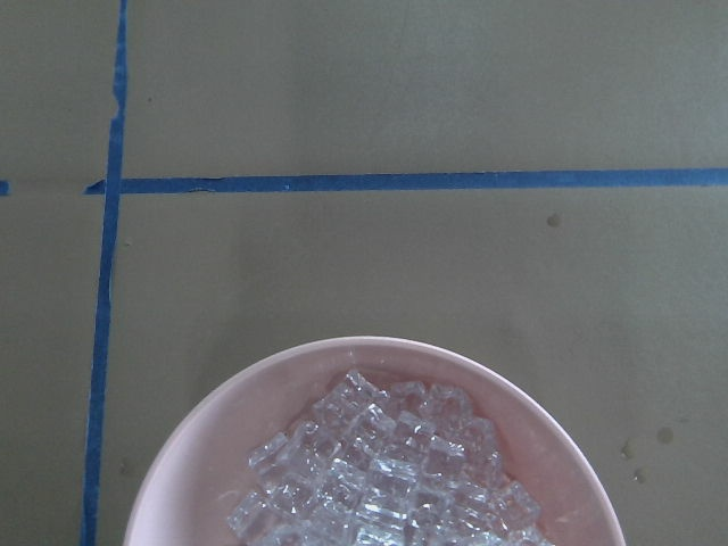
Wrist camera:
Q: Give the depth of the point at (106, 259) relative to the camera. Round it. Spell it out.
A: Thirty-three centimetres.
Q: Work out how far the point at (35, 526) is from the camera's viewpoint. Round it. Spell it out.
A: Thirty-two centimetres.
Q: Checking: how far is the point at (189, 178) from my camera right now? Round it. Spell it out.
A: Thirty-four centimetres.
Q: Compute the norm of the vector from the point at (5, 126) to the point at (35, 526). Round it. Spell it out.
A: Twenty-six centimetres.
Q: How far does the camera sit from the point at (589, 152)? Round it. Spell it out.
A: Thirty-two centimetres.
